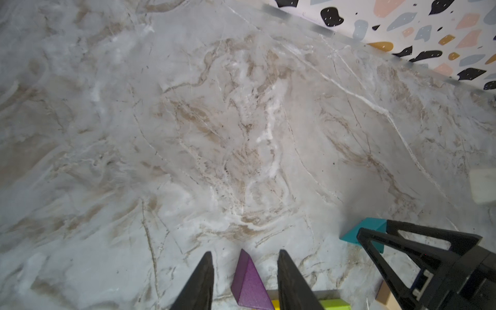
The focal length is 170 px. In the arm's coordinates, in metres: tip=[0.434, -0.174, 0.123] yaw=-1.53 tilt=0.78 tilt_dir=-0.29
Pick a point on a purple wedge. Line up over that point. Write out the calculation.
Purple wedge: at (249, 284)
Where the gripper would land: (217, 234)
Gap right in the picture ≈ 0.028 m
Gap up in the picture ≈ -0.039 m
Picture right, in the arm's axes = (cos(yaw), sin(yaw)) = (cos(-1.53), sin(-1.53)) = (0.041, -0.999)
Picture up, in the arm's axes = (-sin(yaw), cos(yaw)) = (0.999, 0.041)
Move = gap right · picture right + gap up · picture up = 0.028 · (0.041, -0.999) + (-0.039) · (0.999, 0.041) = (-0.038, -0.030) m
New position = tip + move = (0.434, -0.174) + (-0.038, -0.030) = (0.396, -0.204) m
Length of the move = √((-0.038)² + (-0.030)²) = 0.048 m
Lined up to begin with (within 0.02 m)? 0.048 ≥ 0.02, so no
